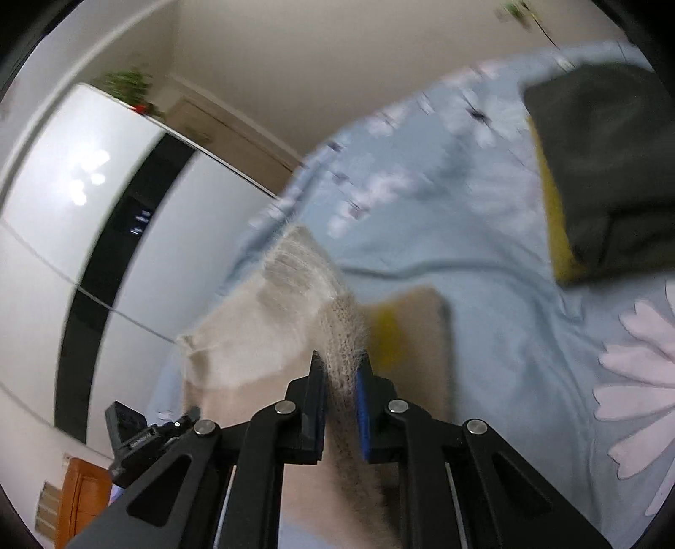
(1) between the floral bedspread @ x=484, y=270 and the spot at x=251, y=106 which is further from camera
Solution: the spot at x=251, y=106
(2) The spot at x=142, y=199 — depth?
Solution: ~103.0cm
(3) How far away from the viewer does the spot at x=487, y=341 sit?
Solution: ~16.4cm
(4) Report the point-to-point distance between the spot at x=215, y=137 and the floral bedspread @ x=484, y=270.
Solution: ~317.9cm
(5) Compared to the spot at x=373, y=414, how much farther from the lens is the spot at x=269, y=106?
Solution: ~200.6cm
